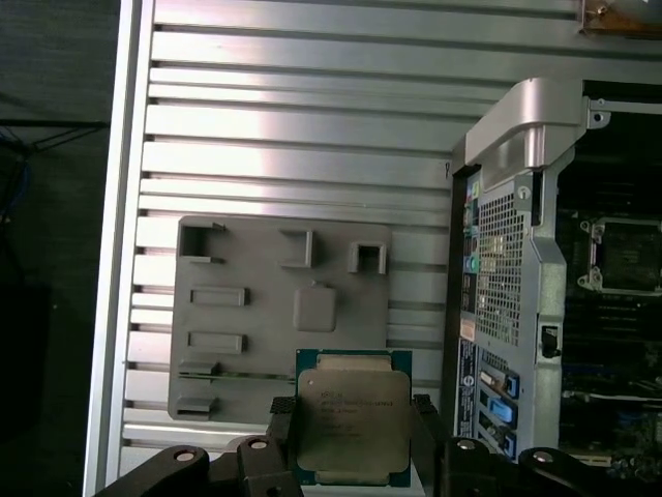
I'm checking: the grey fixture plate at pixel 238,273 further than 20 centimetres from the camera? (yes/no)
yes
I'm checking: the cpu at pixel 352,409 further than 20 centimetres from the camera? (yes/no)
no
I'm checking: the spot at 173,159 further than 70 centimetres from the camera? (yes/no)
no
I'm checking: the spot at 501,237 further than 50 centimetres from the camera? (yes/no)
no
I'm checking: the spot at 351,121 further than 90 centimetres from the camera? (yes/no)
no
